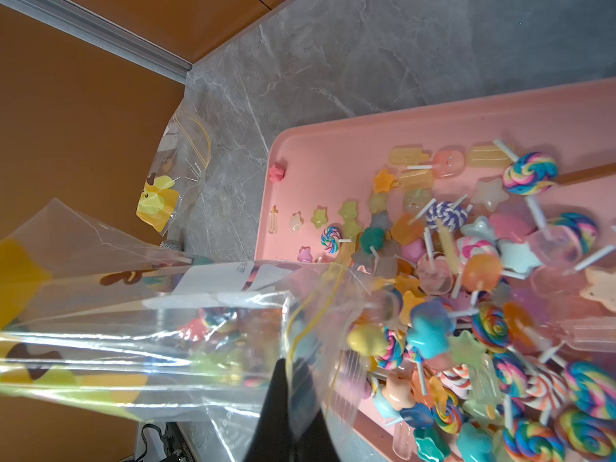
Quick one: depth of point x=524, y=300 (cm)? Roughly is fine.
Close to 17 centimetres.
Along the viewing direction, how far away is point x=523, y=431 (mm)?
I'd estimate 166 millimetres.
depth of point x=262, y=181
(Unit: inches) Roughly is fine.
It's about 15 inches away.
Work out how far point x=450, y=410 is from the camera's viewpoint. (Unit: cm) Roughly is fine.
Estimated at 19 centimetres.
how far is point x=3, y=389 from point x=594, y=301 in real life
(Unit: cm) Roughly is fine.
About 31 centimetres.
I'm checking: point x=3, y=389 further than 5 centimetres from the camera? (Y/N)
Y
